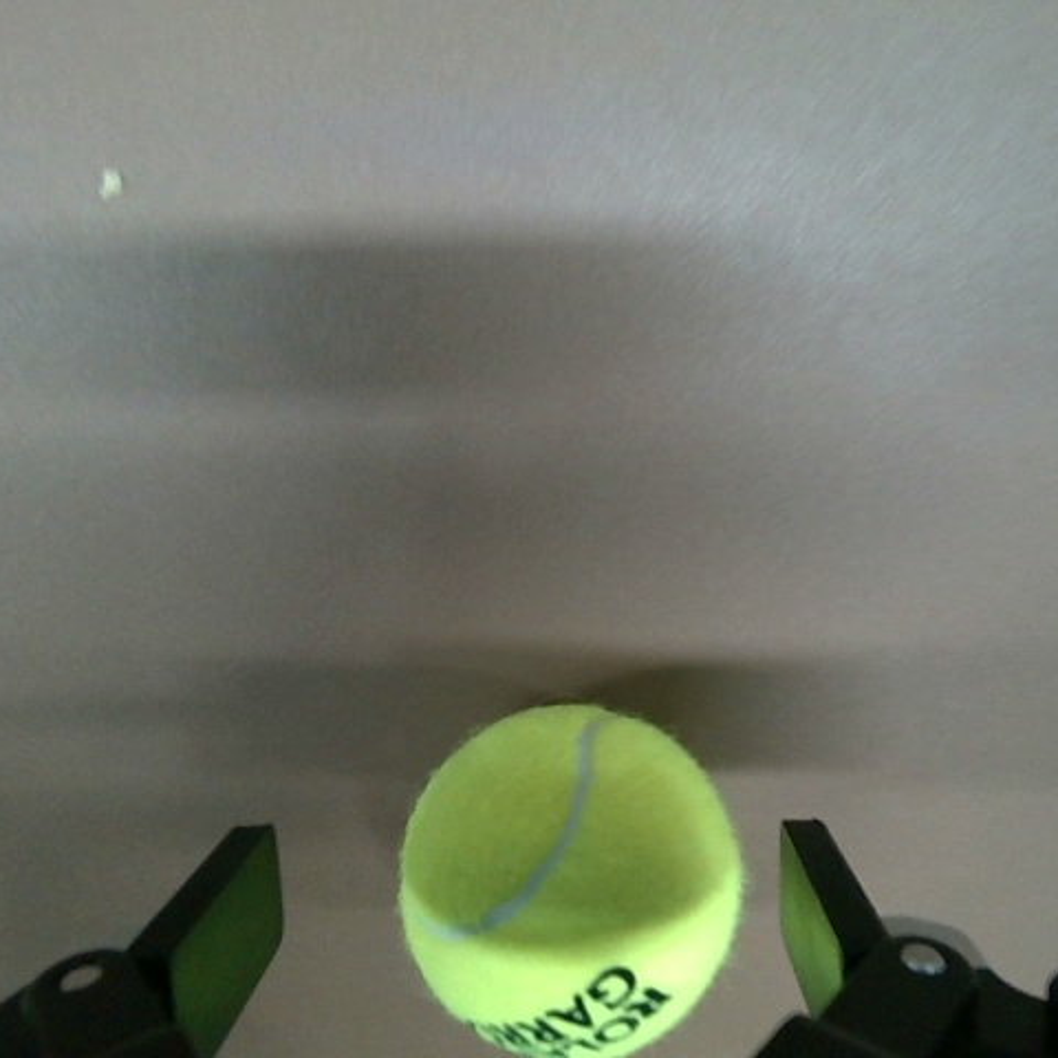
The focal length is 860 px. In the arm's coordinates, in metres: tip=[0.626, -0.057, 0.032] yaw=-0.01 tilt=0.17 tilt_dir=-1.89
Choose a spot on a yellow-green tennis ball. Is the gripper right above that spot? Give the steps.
Yellow-green tennis ball: at (574, 869)
Spot straight below the gripper: (530, 843)
Offset right in the image ≈ 0.009 m
Offset up in the image ≈ 0.006 m (as if seen from straight overhead; perspective puts the point's pixel below the landing spot)
Image right, in the arm's axes = (cos(yaw), sin(yaw)) = (cos(-0.01), sin(-0.01)) = (1.000, -0.010)
Image up, in the arm's axes = (-sin(yaw), cos(yaw)) = (0.010, 1.000)
Move = offset right * image right + offset up * image up = 0.009 * (1.000, -0.010) + 0.006 * (0.010, 1.000) = (0.009, 0.006) m
Target = tip + move = (0.626, -0.057) + (0.009, 0.006) = (0.635, -0.051) m
Distance to move = sqrt(0.009^2 + 0.006^2) = 0.011 m
Lined up (within 0.02 m)? 0.011 < 0.02, so yes
